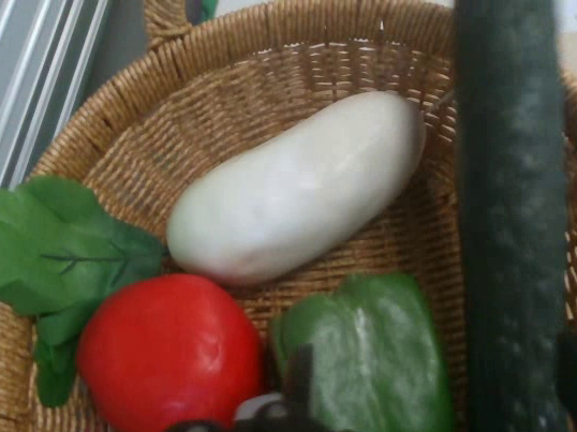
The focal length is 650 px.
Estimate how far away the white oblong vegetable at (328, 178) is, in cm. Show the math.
Real size ~ 12.5 cm
Endpoints: (176, 260), (423, 127)
Size in pixels = sqrt((423 - 176)**2 + (260 - 127)**2) = 281 px
Depth = focal length * real size / size in pixels = 650 * 12.5 / 281 = 28.9 cm
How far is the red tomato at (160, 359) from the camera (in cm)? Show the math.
Real size ~ 7.0 cm
Endpoints: (83, 378), (259, 336)
Size in pixels = sqrt((259 - 83)**2 + (378 - 336)**2) = 181 px
Depth = focal length * real size / size in pixels = 650 * 7.0 / 181 = 25.1 cm
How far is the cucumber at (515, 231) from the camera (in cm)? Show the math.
Real size ~ 3.5 cm
Endpoints: (461, 233), (564, 230)
Size in pixels = sqrt((564 - 461)**2 + (233 - 230)**2) = 103 px
Depth = focal length * real size / size in pixels = 650 * 3.5 / 103 = 22.1 cm
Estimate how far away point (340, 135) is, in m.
0.28
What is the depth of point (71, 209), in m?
0.26
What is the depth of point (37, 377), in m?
0.26
